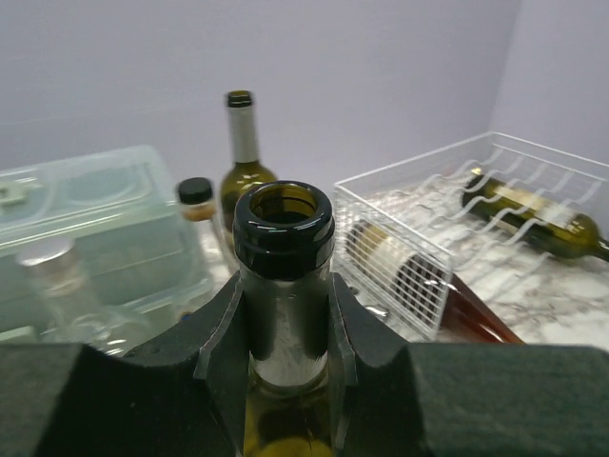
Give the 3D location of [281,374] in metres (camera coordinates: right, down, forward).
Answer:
(-0.009, 0.050, 0.131)

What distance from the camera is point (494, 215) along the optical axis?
655 mm

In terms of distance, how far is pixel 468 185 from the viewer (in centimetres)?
68.5

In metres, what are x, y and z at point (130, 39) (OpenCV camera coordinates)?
(-0.241, -0.264, 0.503)

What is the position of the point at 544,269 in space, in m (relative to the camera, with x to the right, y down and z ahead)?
(0.374, 0.058, 0.582)

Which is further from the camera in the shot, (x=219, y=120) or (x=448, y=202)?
(x=448, y=202)

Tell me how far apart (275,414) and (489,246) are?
598mm

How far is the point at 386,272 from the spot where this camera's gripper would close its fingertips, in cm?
36.7

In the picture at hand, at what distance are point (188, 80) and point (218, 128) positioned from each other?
0.280 ft

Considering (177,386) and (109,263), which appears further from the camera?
(109,263)

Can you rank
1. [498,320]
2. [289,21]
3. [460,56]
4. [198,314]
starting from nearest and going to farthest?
[198,314] → [498,320] → [289,21] → [460,56]

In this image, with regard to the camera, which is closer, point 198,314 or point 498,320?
point 198,314

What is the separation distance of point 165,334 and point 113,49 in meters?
0.550

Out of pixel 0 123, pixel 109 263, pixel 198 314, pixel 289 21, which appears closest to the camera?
pixel 198 314

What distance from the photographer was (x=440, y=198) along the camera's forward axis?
0.785 meters

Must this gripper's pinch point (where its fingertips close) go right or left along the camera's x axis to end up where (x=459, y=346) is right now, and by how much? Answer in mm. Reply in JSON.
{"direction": "right", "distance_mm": 21}

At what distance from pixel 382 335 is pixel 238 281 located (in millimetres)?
57

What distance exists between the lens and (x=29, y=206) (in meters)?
0.354

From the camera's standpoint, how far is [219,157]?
0.640 metres

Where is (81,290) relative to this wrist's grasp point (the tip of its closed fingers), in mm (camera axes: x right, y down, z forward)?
(-153, 22, 112)

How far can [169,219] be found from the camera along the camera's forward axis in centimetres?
37.2

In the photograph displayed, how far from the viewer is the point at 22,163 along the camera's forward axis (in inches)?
20.70

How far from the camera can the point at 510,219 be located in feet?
2.060

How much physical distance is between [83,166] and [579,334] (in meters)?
0.644

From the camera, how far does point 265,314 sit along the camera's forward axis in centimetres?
11.5

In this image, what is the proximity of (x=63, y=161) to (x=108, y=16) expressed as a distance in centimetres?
20.4

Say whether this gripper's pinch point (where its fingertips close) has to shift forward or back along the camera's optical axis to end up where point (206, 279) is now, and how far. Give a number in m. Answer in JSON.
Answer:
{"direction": "forward", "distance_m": 0.230}
